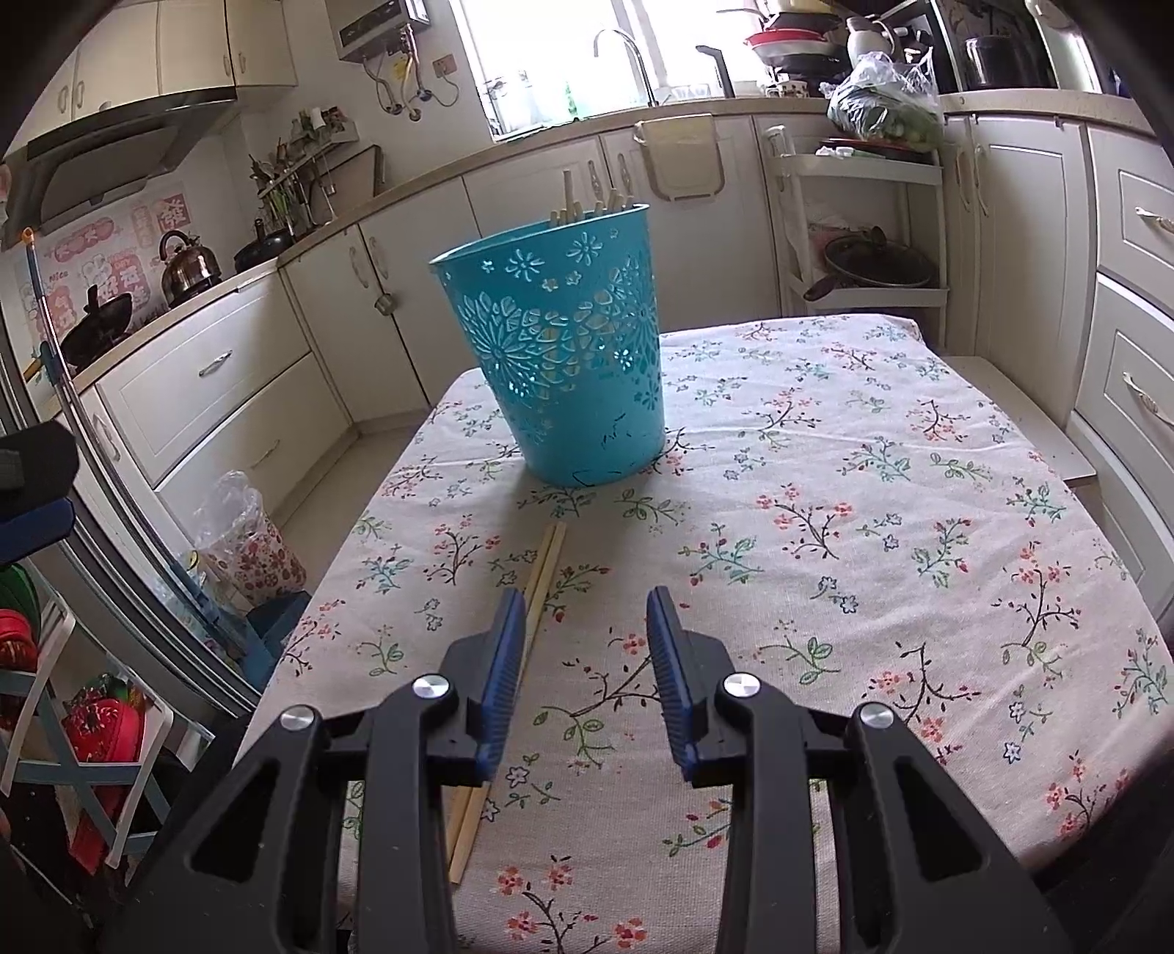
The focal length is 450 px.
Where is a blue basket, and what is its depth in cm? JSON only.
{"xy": [556, 310], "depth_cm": 21.2}
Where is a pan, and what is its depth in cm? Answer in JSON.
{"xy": [866, 260], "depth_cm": 77.8}
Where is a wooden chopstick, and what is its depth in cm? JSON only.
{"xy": [552, 541], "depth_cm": 25.3}
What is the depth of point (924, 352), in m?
0.318
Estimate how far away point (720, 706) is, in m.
0.075
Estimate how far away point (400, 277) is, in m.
1.146
